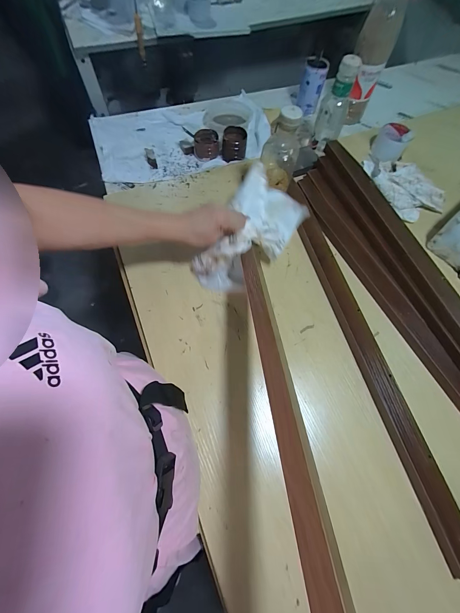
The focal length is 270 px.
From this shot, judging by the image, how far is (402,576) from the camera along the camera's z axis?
15.21 inches

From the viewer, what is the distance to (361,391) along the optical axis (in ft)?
1.528

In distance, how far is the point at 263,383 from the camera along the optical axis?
47.3 centimetres

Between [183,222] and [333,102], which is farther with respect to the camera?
[333,102]

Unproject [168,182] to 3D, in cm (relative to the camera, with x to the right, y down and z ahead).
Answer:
(-15.1, -30.6, 65.2)

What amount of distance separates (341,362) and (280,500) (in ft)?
0.806

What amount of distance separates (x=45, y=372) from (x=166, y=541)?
25.8 cm

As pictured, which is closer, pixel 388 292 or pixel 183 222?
pixel 183 222

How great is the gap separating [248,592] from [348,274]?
556 millimetres

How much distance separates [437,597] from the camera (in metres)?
0.372

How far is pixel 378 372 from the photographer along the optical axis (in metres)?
0.470

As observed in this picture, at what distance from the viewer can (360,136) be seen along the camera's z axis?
793mm

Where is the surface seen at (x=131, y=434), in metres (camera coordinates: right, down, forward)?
(-0.085, 0.111, 0.229)

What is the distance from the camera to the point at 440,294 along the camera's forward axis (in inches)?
19.07

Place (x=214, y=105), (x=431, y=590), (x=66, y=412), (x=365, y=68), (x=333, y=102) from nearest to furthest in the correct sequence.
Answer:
(x=66, y=412)
(x=431, y=590)
(x=333, y=102)
(x=365, y=68)
(x=214, y=105)

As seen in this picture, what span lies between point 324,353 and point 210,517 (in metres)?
0.320

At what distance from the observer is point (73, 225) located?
1.166ft

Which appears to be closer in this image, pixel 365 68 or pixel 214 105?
pixel 365 68

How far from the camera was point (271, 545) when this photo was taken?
377 millimetres

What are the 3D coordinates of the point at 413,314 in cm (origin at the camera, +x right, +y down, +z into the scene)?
(34.7, 1.5, 50.2)

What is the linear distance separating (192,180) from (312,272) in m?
0.374

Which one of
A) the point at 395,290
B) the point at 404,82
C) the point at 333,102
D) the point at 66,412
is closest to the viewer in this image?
the point at 66,412

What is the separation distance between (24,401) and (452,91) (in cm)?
136.6
